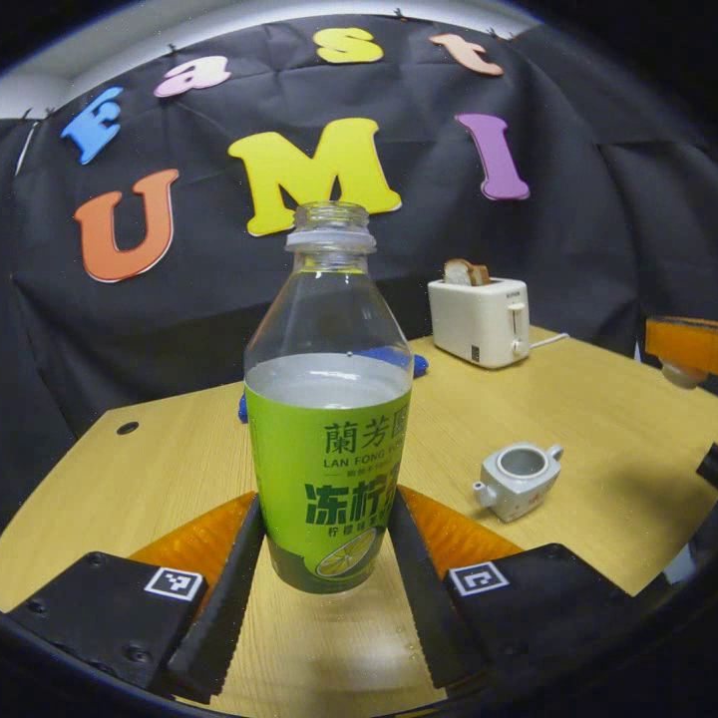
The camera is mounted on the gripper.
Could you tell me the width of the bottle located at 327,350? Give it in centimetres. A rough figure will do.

Edge to edge, the bottle located at 327,350 spans 5 cm.

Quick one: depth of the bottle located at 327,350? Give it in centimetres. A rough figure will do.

The distance between the lens and the bottle located at 327,350 is 10 cm.

